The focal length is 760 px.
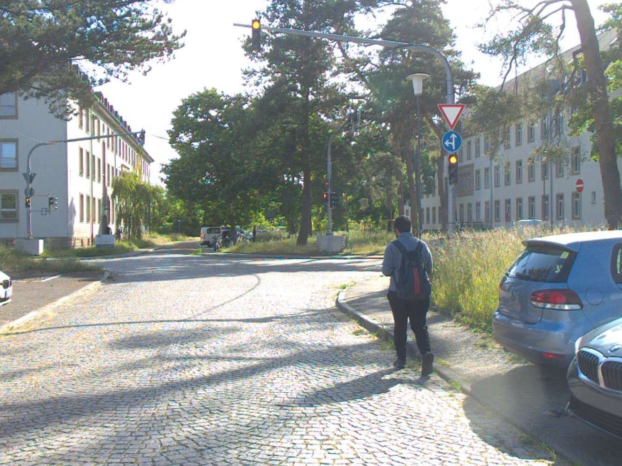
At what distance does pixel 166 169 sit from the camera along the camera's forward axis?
2470 inches

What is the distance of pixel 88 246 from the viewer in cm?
6170

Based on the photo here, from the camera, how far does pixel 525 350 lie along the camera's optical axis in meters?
7.72

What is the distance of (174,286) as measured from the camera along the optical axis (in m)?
21.2

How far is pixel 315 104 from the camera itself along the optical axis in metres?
49.1

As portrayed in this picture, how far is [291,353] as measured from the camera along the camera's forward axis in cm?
976

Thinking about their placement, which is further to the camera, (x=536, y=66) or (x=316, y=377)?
(x=536, y=66)

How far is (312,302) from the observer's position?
55.4ft

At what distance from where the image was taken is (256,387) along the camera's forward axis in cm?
758

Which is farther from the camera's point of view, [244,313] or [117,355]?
[244,313]

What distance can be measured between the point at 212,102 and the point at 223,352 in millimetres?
55537

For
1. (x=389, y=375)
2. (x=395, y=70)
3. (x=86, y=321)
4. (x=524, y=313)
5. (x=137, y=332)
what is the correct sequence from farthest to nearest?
(x=395, y=70) > (x=86, y=321) > (x=137, y=332) > (x=389, y=375) > (x=524, y=313)

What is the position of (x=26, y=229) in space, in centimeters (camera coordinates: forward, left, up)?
(5303, 2019, 26)

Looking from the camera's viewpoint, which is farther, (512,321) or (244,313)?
(244,313)

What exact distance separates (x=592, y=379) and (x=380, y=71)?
4164 cm

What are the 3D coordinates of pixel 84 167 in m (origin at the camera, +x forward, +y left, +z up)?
(60.13, 18.12, 4.98)

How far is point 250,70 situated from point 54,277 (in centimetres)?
2849

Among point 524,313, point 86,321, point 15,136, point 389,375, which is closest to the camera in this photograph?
point 524,313

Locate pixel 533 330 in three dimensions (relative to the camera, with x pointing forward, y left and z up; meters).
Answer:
(7.52, -2.18, -0.90)

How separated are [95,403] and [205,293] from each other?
11727 mm

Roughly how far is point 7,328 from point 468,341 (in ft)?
26.0

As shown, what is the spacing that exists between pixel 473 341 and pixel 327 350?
1.90 m

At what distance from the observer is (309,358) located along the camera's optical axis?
30.6 ft
